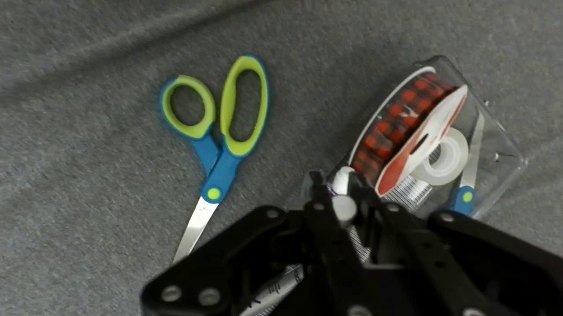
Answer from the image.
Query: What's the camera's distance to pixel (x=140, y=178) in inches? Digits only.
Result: 10.4
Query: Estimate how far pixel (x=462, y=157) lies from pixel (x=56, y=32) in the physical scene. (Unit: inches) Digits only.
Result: 13.6
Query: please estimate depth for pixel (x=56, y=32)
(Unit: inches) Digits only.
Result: 9.0
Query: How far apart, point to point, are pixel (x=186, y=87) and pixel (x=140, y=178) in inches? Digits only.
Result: 3.3
